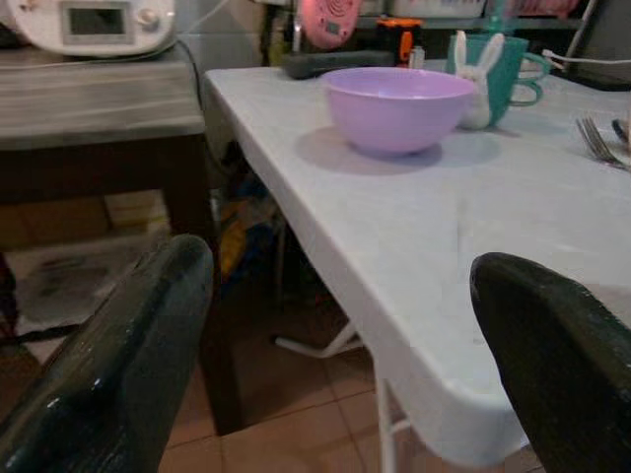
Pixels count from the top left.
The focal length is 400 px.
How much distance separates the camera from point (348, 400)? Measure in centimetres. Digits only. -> 97.5
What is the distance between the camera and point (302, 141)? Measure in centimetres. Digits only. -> 42.9
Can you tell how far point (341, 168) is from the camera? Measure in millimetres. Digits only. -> 370
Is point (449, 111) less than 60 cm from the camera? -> yep
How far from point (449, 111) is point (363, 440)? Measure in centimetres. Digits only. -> 78.8
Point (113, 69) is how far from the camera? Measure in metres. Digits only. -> 0.731
